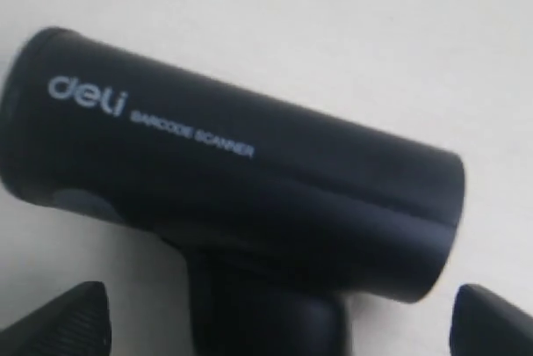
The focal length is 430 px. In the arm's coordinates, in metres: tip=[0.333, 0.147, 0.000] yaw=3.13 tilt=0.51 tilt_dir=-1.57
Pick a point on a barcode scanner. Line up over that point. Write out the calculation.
Barcode scanner: at (237, 193)
Spot straight below the gripper: (285, 315)
Gap right in the picture ~ -0.012 m
Gap up in the picture ~ 0.030 m
Picture right, in the arm's axes = (cos(yaw), sin(yaw)) = (cos(3.13), sin(3.13)) = (-1.000, 0.012)
Picture up, in the arm's axes = (-sin(yaw), cos(yaw)) = (-0.012, -1.000)
Move = gap right * picture right + gap up * picture up = -0.012 * (-1.000, 0.012) + 0.030 * (-0.012, -1.000) = (0.012, -0.030) m
Target = tip + move = (0.333, 0.147) + (0.012, -0.030) = (0.345, 0.117) m
Distance to move = sqrt(0.012**2 + (-0.030)**2) = 0.032 m
Lined up to begin with (within 0.02 m)? 0.032 >= 0.02, so no
